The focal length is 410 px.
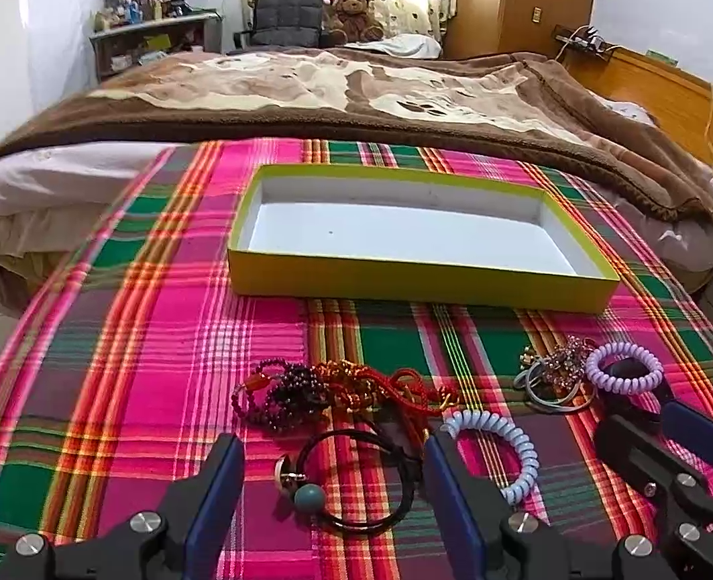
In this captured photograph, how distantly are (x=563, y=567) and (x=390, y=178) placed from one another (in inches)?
13.63

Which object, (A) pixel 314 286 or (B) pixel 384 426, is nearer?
(B) pixel 384 426

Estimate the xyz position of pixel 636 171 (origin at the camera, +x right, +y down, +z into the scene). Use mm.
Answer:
(593, -267, 703)

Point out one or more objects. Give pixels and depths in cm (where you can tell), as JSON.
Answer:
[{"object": "plaid cloth", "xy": [177, 343], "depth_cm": 21.9}, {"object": "black cord bracelet", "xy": [358, 480]}]

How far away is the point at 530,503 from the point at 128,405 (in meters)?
0.205

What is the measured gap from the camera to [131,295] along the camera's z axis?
0.803 feet

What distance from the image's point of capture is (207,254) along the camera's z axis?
0.954 ft

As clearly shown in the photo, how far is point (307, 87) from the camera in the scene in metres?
1.023

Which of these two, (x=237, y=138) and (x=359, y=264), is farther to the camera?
(x=237, y=138)

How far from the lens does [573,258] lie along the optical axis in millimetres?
326

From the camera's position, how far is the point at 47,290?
0.240 m

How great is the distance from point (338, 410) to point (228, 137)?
1.756ft

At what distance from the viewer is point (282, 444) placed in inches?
7.03

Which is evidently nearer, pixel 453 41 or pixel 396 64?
pixel 396 64

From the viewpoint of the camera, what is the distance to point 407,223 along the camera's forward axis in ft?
1.140

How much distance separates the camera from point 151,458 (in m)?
0.161

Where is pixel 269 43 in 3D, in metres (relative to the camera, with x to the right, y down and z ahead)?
(-0.491, -1.493, 2.127)

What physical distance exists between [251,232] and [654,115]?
5.703ft
